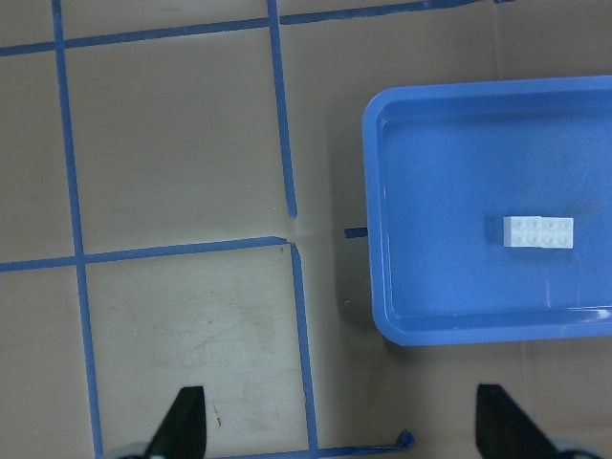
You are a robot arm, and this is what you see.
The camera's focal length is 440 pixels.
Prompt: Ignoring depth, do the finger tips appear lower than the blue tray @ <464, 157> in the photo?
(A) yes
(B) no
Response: A

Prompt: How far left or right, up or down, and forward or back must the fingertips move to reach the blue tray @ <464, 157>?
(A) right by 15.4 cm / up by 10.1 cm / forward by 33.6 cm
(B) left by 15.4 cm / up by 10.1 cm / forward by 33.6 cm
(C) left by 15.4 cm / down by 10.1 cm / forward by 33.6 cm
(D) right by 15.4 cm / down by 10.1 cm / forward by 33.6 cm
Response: A

